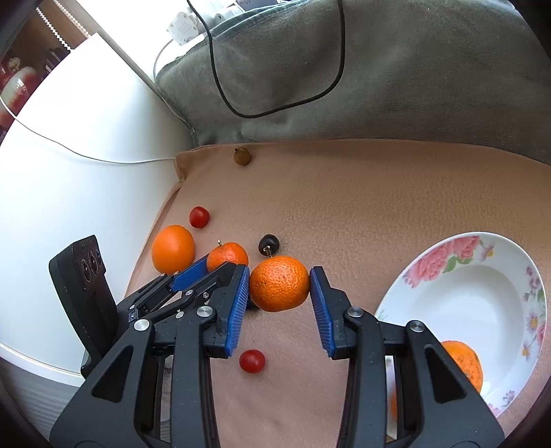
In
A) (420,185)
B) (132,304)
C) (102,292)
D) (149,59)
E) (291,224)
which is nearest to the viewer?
(102,292)

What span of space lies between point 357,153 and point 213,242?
22.5 cm

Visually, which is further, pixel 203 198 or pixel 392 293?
pixel 203 198

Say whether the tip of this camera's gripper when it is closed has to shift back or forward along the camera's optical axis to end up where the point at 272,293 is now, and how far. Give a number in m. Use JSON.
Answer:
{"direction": "back", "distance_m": 0.022}

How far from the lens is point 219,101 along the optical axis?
0.29 meters

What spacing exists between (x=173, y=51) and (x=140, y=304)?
15.88 inches

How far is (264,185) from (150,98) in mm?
296

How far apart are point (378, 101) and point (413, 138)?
6.5 cm

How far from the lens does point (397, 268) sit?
166mm

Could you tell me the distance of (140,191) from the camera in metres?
0.34

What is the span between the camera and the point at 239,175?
0.33 m

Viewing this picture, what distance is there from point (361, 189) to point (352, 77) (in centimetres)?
12.0

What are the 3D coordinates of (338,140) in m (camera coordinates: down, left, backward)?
(-0.101, -0.079, -0.256)

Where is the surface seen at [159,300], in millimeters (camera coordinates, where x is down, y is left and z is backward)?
(85, 121, -182)

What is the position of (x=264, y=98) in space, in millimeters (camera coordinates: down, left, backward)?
(-150, 16, -238)

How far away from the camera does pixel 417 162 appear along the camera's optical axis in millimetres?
194

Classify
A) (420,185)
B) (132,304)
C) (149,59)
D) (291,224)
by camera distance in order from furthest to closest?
(149,59) > (291,224) > (420,185) > (132,304)

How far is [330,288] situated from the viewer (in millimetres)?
96

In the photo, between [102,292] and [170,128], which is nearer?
[102,292]

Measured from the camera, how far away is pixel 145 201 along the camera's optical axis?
0.35 meters

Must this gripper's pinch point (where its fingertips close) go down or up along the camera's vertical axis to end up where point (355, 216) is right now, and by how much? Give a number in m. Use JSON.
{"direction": "up", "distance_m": 0.038}

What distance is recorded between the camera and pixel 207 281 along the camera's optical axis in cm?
16.3

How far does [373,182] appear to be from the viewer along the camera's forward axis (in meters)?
0.22

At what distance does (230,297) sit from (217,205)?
0.25 metres

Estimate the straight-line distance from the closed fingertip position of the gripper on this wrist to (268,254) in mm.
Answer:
102

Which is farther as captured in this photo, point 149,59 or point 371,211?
point 149,59

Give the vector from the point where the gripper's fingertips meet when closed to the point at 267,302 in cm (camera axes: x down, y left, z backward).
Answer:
(1.0, 0.7, 2.1)
